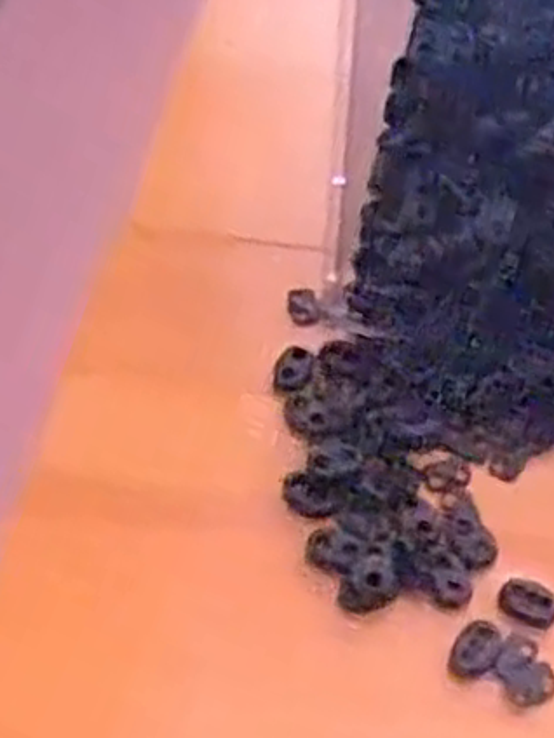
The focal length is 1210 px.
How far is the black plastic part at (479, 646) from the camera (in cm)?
42.0
